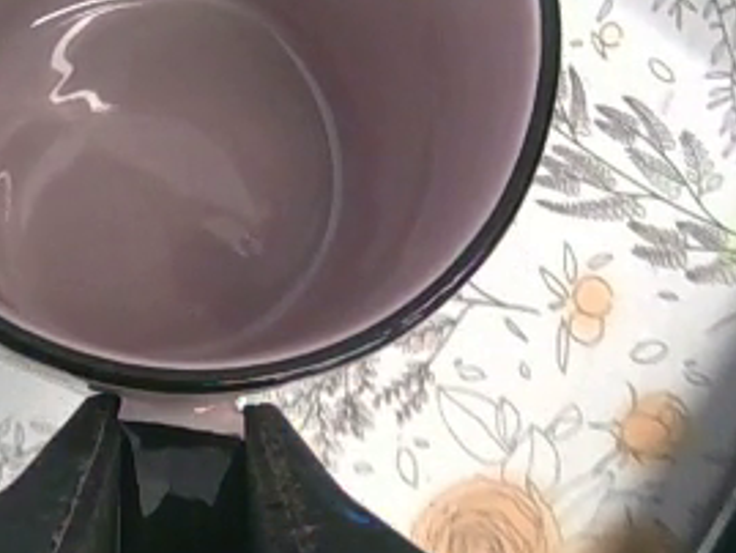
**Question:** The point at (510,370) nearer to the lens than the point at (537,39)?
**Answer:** No.

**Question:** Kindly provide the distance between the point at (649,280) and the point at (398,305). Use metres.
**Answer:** 0.181 m.

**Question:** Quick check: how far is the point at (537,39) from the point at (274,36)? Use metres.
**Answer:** 0.052 m.

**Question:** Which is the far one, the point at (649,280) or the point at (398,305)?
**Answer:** The point at (649,280).

